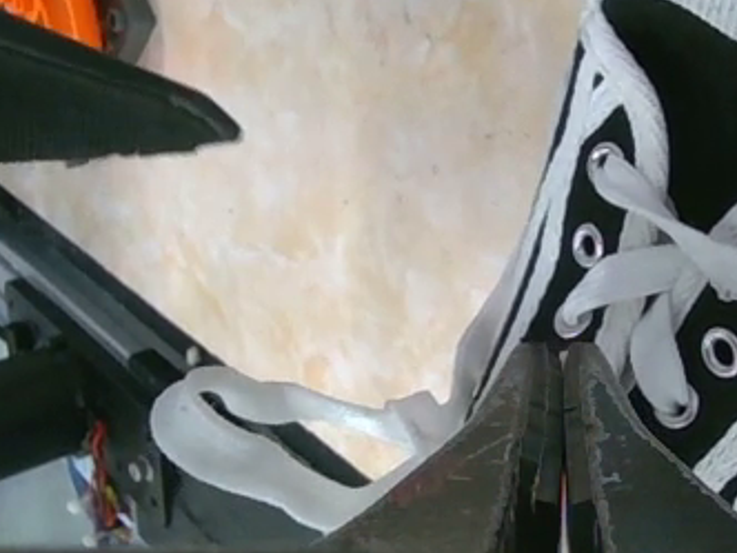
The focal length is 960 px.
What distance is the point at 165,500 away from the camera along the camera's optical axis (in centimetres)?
53.1

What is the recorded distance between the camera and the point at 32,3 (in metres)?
0.44

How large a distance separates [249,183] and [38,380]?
23.4 centimetres

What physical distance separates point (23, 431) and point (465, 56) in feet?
1.24

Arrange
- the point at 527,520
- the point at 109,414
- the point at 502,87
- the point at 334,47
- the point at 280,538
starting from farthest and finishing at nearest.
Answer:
the point at 109,414, the point at 280,538, the point at 334,47, the point at 502,87, the point at 527,520

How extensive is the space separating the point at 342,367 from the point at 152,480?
20.4 centimetres

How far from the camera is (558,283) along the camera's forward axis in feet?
0.61

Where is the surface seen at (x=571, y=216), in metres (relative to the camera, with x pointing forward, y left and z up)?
(0.183, -0.039, 0.012)

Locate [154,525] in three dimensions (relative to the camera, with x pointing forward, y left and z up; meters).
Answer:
(0.554, 0.109, -0.131)

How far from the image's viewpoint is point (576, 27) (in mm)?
234

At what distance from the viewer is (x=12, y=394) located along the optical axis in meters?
0.56

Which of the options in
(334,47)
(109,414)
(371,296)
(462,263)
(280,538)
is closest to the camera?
(462,263)

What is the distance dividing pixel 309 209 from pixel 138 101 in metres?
0.19

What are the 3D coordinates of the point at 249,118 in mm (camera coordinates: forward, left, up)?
(378, 43, 60)

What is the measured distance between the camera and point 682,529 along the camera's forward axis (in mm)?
77

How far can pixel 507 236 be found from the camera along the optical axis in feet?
0.90

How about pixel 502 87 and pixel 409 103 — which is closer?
pixel 502 87

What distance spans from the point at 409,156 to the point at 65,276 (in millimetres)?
349

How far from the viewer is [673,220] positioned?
15.7cm

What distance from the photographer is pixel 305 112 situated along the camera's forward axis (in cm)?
34.5

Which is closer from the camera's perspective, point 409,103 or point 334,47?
point 409,103

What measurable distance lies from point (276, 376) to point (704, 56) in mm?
286

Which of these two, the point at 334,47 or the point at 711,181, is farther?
the point at 334,47
